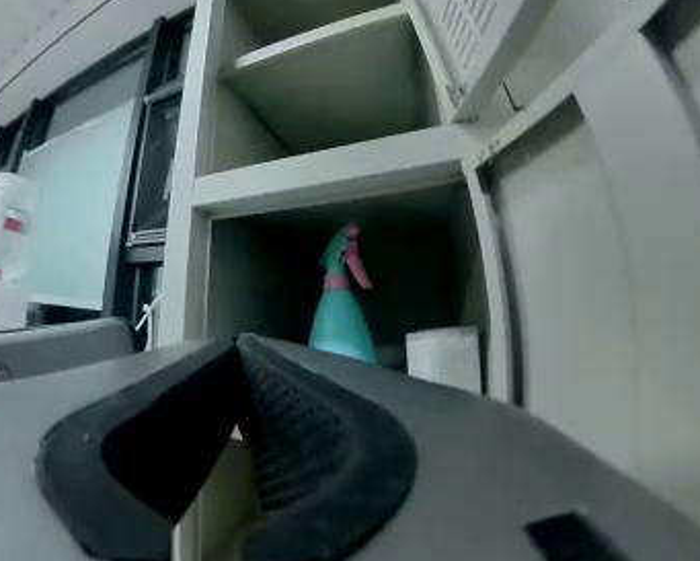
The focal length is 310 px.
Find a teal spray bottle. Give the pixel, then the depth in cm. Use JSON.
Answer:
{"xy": [341, 298], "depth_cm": 36.5}

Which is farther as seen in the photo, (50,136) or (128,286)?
(50,136)

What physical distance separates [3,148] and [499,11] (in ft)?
13.442

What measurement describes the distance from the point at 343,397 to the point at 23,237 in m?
1.548

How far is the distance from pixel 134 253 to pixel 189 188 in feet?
3.698

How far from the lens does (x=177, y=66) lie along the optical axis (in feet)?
4.447

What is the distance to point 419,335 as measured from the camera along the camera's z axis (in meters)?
0.310

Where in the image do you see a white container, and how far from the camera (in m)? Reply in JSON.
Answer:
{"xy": [446, 360], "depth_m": 0.299}

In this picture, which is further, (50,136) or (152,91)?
(50,136)

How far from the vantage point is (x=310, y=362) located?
0.100 m

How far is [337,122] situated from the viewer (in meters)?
0.527

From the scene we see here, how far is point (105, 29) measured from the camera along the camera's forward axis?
3.775ft

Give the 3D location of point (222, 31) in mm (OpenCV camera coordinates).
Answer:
(-156, -341, 311)

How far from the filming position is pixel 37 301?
4.351ft

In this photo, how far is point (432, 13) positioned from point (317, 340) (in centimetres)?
34.8

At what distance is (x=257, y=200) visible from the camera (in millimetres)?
260

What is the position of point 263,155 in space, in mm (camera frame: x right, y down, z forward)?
(-131, -197, 453)

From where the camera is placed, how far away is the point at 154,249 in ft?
3.569

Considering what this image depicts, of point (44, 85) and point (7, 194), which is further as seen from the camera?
point (44, 85)
